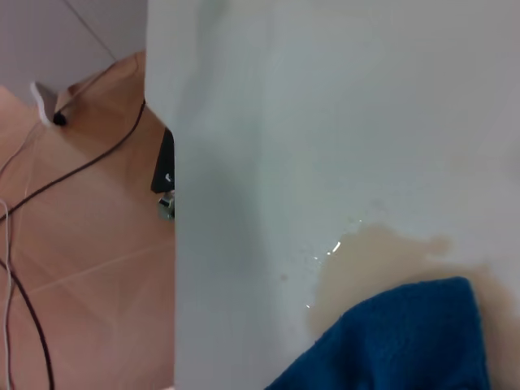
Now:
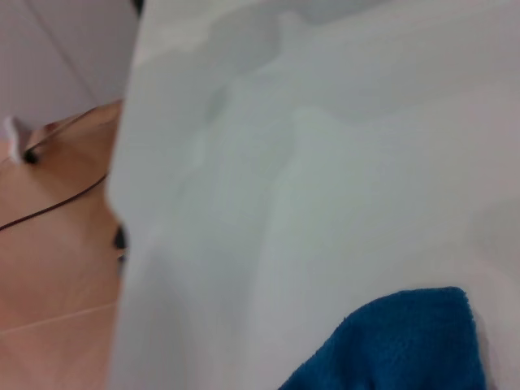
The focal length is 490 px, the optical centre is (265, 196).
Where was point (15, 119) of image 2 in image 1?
[38, 84]
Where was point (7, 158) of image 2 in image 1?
[37, 123]
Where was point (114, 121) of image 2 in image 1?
[133, 74]
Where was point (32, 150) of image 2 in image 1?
[61, 113]
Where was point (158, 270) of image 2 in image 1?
[204, 151]
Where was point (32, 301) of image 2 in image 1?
[84, 252]
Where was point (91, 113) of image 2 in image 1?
[110, 69]
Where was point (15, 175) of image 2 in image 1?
[49, 138]
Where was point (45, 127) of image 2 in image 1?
[68, 89]
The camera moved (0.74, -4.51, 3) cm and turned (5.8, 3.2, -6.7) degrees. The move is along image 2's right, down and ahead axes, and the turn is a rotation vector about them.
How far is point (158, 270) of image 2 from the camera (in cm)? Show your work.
In image 1: (204, 151)
Lens distortion: small
With the camera's turn undone = (204, 151) rotated by (-5.8, -3.2, 6.7) degrees = (179, 192)
Shift in y = 192 - 270 = -78 px
Pixels from centre = 192 - 196 = -4 px
Depth = (focal length * move down - pixels from centre * move ahead) / shift = (490 * (-4.51) - (-4) * 3) / (-78) = (-2209.9 - (-12)) / (-78) = -2197.9 / (-78) = 28.2 cm
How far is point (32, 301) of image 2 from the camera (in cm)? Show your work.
In image 1: (84, 252)
Lens distortion: small
With the camera's turn undone = (84, 252) rotated by (-5.8, -3.2, 6.7) degrees = (41, 281)
Shift in y = 281 - 301 = -20 px
Pixels from centre = 281 - 196 = 85 px
Depth = (focal length * move down - pixels from centre * move ahead) / shift = (490 * (-4.51) - 85 * 3) / (-20) = (-2209.9 - 255) / (-20) = -2464.9 / (-20) = 123.2 cm
